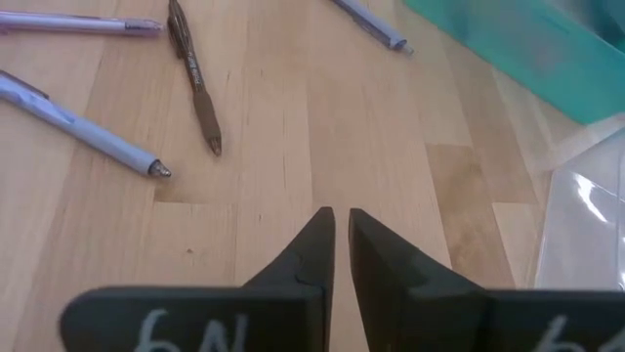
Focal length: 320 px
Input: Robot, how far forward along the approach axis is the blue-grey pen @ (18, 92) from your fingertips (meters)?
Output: The blue-grey pen @ (18, 92): 0.088 m.
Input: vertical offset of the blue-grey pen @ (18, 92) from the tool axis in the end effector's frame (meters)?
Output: Move the gripper 0.037 m up.
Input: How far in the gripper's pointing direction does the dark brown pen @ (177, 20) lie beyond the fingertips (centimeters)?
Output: Looks like 16.7 cm.
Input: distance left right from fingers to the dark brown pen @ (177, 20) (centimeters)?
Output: It's 11.2 cm left.
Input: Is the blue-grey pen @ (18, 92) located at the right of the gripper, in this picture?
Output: No
